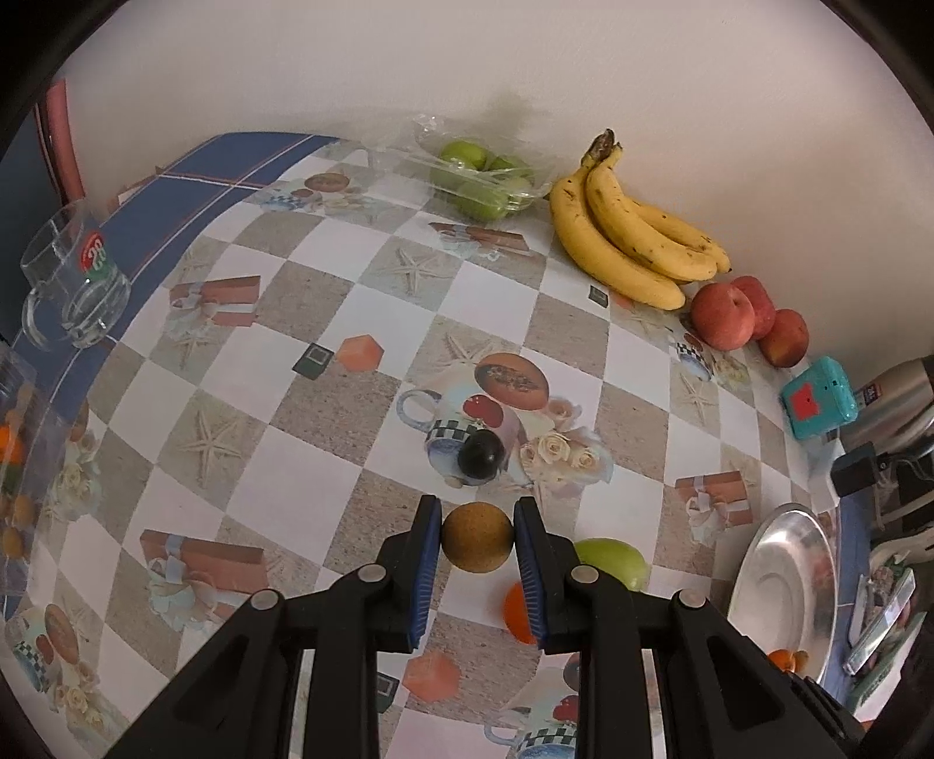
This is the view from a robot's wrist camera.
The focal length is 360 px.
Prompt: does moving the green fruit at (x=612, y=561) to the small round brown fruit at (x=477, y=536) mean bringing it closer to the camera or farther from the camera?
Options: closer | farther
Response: closer

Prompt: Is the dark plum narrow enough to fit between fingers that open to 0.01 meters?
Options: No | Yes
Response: No

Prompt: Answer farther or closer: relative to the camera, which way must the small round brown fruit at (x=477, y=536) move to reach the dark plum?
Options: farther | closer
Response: farther

